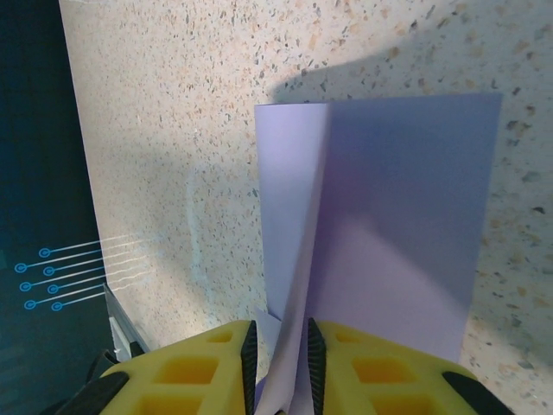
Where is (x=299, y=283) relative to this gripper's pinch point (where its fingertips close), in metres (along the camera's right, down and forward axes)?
(0.009, -0.001, 0.066)

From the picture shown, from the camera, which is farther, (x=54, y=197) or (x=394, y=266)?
(x=54, y=197)

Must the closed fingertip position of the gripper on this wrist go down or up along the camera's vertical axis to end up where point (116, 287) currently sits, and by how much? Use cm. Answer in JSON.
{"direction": "down", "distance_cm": 9.7}

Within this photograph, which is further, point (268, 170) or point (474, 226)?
point (268, 170)

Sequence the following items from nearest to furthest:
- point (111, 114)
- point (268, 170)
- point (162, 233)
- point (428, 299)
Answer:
point (428, 299) → point (268, 170) → point (162, 233) → point (111, 114)

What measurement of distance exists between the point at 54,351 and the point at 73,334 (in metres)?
0.044

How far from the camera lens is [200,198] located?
0.236 meters

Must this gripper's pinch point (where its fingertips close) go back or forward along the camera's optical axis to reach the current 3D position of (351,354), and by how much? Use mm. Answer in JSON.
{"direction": "back", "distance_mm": 24}

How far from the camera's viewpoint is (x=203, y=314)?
271mm

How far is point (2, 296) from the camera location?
595 mm

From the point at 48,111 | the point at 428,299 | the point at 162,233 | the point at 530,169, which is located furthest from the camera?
the point at 48,111

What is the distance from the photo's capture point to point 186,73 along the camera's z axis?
0.218 metres

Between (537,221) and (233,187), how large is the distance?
14.5 centimetres

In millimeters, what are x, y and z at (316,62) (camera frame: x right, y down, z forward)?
(15, -57, 129)

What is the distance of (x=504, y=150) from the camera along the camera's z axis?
3.33 inches

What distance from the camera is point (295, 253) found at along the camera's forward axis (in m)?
0.158

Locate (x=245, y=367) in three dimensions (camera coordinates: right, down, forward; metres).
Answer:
(-0.007, 0.034, 0.074)

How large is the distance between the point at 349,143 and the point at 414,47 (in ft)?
0.119

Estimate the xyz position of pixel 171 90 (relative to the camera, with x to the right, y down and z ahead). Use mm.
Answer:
(-76, -87, 242)

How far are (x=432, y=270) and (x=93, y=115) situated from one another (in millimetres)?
504

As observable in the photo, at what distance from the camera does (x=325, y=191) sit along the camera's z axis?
0.443 ft

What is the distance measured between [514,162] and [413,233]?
3.5cm

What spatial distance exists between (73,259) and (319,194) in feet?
2.178

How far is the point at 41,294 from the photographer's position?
2.064ft

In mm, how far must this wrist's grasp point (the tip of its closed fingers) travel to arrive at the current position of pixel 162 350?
34

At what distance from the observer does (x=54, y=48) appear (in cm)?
57.2

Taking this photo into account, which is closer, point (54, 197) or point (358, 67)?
point (358, 67)
